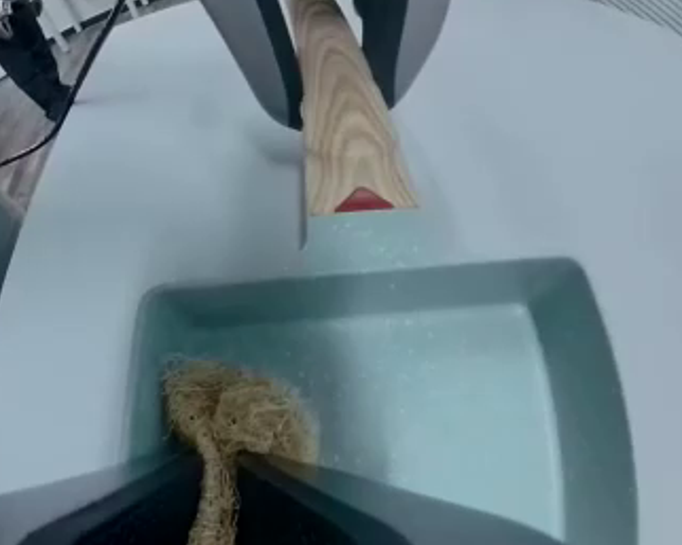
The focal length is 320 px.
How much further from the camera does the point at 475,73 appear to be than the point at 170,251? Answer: 82 millimeters
